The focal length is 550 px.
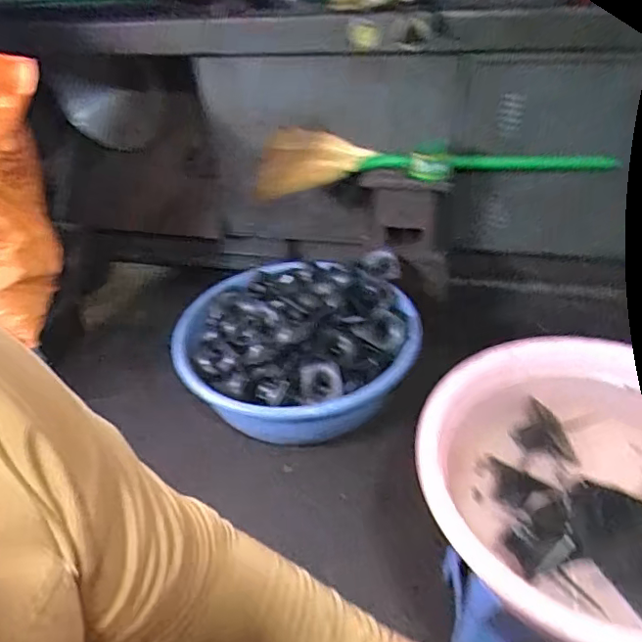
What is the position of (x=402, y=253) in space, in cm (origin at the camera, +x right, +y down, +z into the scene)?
(25.8, -21.1, 173.8)

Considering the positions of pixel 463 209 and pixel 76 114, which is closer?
pixel 463 209

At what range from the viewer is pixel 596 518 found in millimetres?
676

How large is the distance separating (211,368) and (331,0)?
40.65 inches

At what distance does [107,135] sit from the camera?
2.028m

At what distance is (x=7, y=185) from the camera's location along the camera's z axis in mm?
1522

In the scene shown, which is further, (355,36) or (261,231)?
(261,231)

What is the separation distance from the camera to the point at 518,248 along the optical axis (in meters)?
1.689

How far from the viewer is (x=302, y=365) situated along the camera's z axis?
131.3 cm

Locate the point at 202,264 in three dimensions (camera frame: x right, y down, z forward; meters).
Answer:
(-0.467, -0.221, 2.165)

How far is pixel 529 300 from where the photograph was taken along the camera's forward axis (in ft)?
5.752

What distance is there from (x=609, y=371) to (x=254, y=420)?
0.745m

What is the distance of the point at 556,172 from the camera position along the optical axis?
155.2 cm

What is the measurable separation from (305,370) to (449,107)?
3.124 ft

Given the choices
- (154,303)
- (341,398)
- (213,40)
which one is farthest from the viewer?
(154,303)

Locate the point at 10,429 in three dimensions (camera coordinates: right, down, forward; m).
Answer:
(-0.083, 0.029, 0.147)

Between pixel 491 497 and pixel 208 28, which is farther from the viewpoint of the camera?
pixel 208 28

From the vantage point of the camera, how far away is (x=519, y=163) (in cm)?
154.9

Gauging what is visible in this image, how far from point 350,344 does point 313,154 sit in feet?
2.188

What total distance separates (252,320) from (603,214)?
1.049 meters

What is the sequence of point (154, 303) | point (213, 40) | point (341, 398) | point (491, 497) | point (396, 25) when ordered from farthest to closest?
point (154, 303) > point (213, 40) > point (396, 25) > point (341, 398) > point (491, 497)

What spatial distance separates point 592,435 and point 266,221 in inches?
54.14

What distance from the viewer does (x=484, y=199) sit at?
1.599 m
